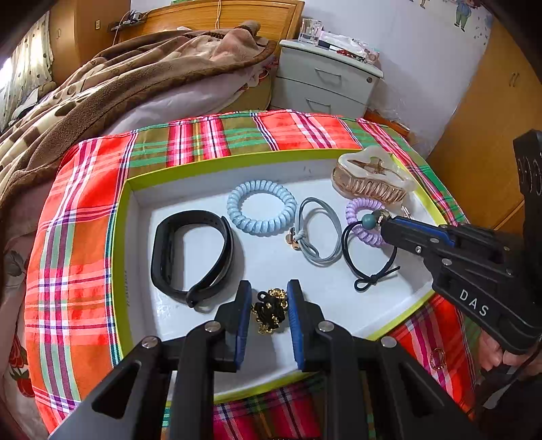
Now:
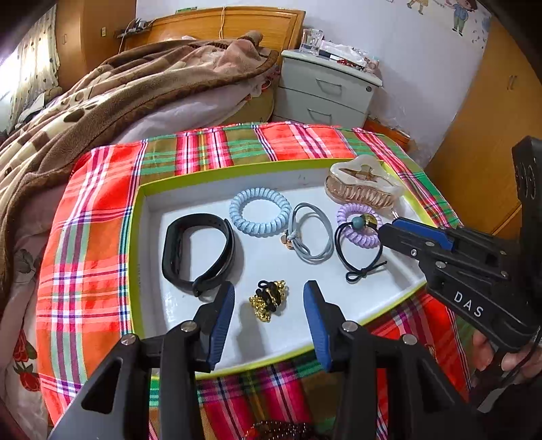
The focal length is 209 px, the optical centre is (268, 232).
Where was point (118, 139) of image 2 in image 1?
[109, 131]
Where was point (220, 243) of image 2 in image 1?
[218, 244]
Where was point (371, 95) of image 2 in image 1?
[372, 86]
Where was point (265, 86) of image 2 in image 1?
[263, 76]
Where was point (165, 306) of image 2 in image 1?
[157, 317]
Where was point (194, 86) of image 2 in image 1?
[189, 74]
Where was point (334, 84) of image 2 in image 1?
[334, 74]
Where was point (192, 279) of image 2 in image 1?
[186, 288]
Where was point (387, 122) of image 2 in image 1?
[387, 114]
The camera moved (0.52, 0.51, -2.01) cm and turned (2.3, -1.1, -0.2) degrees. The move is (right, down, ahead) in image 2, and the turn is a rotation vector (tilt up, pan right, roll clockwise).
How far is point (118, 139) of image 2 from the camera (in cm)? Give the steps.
In image 1: (109, 131)
Lens distortion: too large to triangulate
Depth by eye: about 29.8 cm
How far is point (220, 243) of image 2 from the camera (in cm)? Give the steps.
In image 1: (218, 244)
Lens distortion: small
Without the rotation = (218, 244) rotated by (-2.3, 1.1, 0.2) degrees = (222, 252)
Disparity in y = 252 - 243 = 9 px, too small to triangulate
Depth by eye: about 16.5 cm
